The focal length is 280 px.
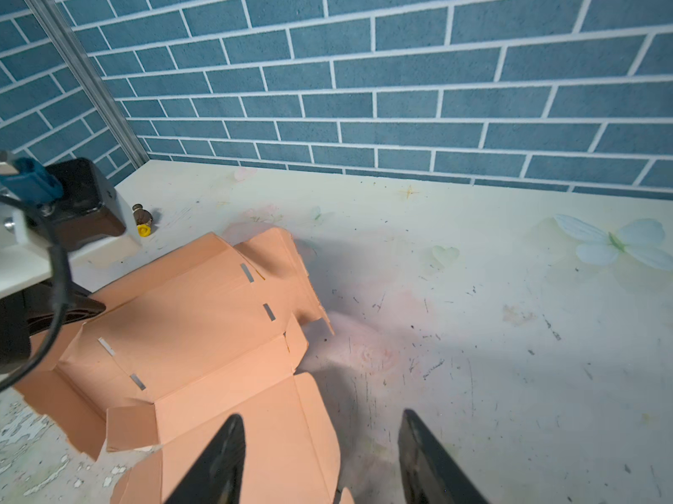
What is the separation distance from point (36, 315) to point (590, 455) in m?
0.390

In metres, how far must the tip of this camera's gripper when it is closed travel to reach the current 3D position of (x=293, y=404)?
0.183

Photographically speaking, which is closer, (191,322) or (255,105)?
(191,322)

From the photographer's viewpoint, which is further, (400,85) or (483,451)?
(400,85)

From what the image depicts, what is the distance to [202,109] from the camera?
56.8 cm

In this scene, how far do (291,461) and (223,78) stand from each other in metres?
0.556

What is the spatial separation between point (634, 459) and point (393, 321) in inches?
7.89

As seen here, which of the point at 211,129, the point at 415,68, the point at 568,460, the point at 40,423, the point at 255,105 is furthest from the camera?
the point at 211,129

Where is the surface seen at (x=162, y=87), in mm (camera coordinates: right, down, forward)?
(-355, -313, 568)

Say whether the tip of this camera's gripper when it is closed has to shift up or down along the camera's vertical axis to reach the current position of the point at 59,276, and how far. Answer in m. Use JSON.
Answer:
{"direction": "up", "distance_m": 0.044}

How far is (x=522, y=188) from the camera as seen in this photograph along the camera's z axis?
0.453 m

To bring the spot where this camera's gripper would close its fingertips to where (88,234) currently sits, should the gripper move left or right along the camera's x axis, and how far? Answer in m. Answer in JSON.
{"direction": "left", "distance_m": 0.113}

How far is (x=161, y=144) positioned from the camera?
2.235 ft

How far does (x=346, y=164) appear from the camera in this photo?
0.533 m

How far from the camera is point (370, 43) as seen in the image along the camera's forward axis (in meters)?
0.395

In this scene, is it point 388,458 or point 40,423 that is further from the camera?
point 40,423

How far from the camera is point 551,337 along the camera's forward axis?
0.948 feet

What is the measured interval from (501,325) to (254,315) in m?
0.251

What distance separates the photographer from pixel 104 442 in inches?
9.64

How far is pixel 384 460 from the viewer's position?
0.765 ft

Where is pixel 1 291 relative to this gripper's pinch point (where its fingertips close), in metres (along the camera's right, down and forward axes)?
(-0.147, -0.037, 0.028)

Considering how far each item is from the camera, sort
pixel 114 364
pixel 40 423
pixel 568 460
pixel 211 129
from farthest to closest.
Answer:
pixel 211 129 → pixel 40 423 → pixel 114 364 → pixel 568 460

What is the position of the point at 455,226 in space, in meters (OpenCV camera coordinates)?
(0.163, -0.032, 0.407)

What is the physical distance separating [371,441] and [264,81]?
1.667 feet

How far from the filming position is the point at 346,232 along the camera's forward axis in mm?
426

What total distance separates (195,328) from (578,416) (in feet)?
1.112

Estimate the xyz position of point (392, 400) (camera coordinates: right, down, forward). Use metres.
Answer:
(0.051, 0.130, 0.264)
